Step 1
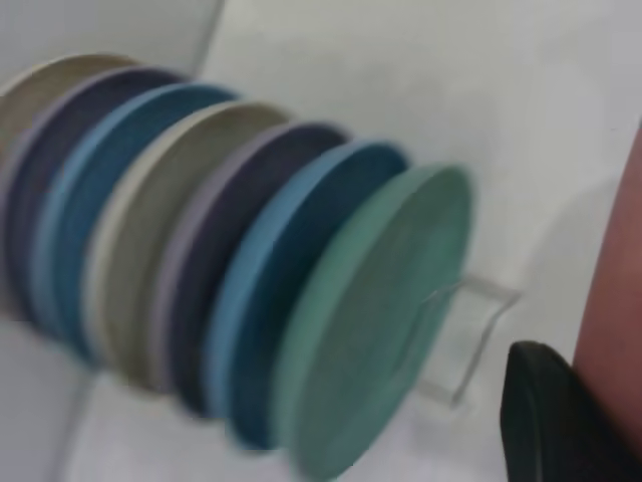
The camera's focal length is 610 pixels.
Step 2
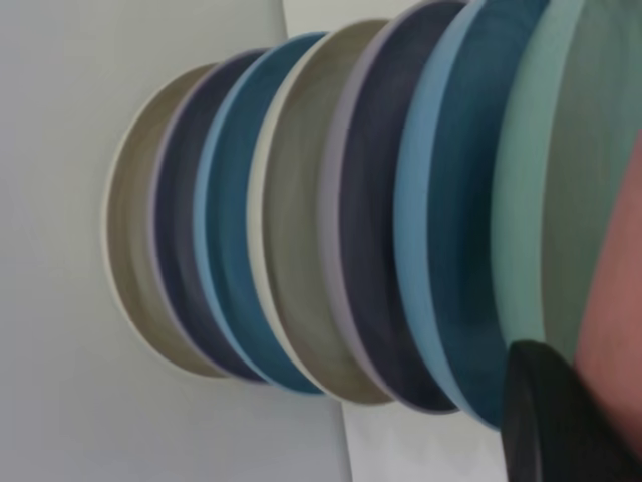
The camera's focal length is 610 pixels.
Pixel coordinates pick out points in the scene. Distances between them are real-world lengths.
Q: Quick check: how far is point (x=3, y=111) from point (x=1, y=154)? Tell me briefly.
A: It comes to 2.1 centimetres.
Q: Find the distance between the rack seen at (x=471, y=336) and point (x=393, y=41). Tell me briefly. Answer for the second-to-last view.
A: Around 22.5 centimetres, point to point.
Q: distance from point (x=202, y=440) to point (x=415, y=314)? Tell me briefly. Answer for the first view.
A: The distance is about 20.5 centimetres.
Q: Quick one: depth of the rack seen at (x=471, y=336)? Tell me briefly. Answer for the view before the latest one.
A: I'd say 42.3 centimetres.
